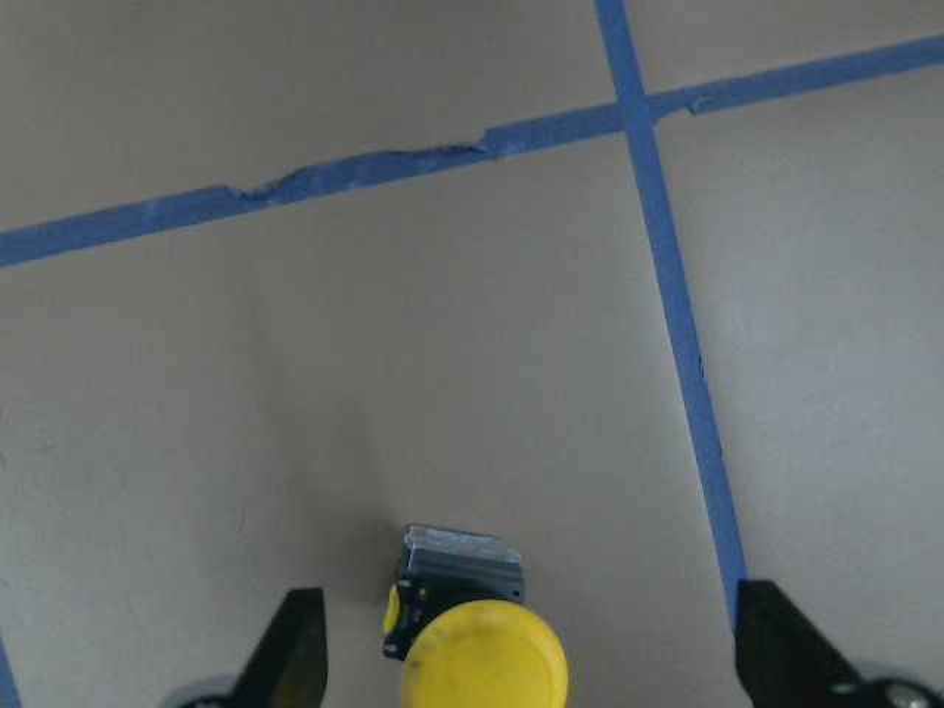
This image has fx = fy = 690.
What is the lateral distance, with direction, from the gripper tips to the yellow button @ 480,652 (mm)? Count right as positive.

-11

